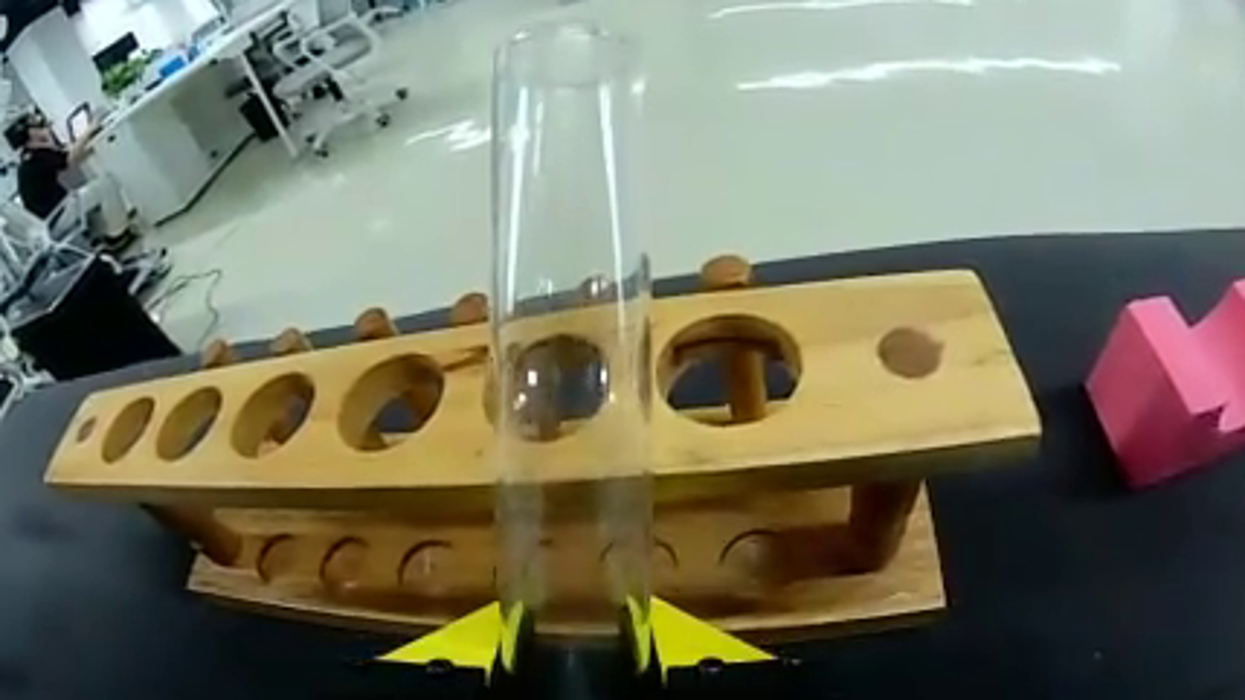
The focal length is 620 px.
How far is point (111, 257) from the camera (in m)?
2.683
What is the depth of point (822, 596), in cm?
13.2
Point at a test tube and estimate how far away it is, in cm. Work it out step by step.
Pixel: (570, 274)
Edges: (497, 534), (651, 534)
Size in pixels = 651 - 497 = 154 px
Physical size ≈ 2.3 cm
Depth = focal length · physical size / size in pixels = 620 · 2.3 / 154 = 9.3 cm
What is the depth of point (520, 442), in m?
0.087
